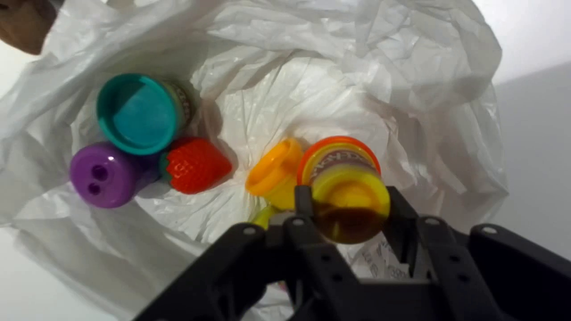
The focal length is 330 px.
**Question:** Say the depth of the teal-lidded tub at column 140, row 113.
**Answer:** 20.5 centimetres

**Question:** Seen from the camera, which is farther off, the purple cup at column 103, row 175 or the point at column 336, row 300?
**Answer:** the purple cup at column 103, row 175

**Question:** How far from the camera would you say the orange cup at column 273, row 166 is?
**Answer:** 20.2 centimetres

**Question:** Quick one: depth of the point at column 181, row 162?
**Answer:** 22.3 centimetres

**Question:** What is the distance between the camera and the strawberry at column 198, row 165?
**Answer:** 22.7 centimetres

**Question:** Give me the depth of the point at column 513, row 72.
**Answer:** 22.7 centimetres

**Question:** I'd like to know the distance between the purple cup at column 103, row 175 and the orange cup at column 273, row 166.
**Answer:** 11.3 centimetres

